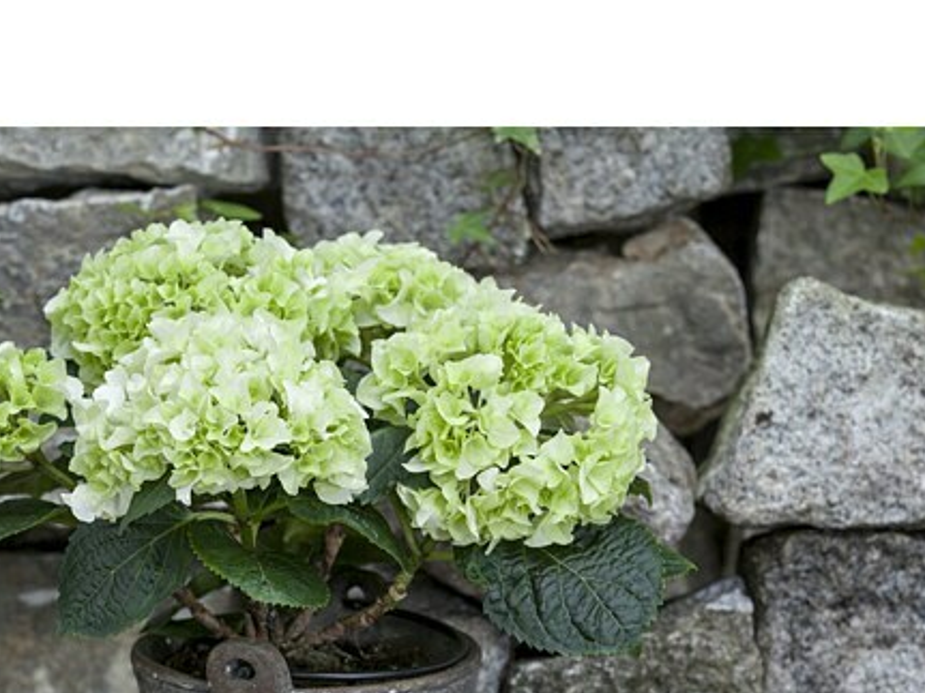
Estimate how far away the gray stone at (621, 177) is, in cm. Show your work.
Edges: (535, 187), (732, 178)
True span ≈ 28.6 cm
Apparent span = √((732 - 535)² + (187 - 178)²) = 197 px
Focal length ≈ 2080 px
Depth = focal length × true span / apparent span = 2080 × 28.6 / 197 = 302.0 cm
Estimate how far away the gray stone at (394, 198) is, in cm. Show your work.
Edges: (281, 201), (527, 201)
True span ≈ 35.6 cm
Apparent span = 527 - 281 = 246 px
Depth = focal length × true span / apparent span = 2080 × 35.6 / 246 = 301.0 cm
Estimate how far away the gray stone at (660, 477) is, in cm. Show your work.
Edges: (658, 422), (676, 548)
True span ≈ 17.8 cm
Apparent span = √((676 - 658)² + (548 - 422)²) = 127 px
Depth = focal length × true span / apparent span = 2080 × 17.8 / 127 = 291.5 cm
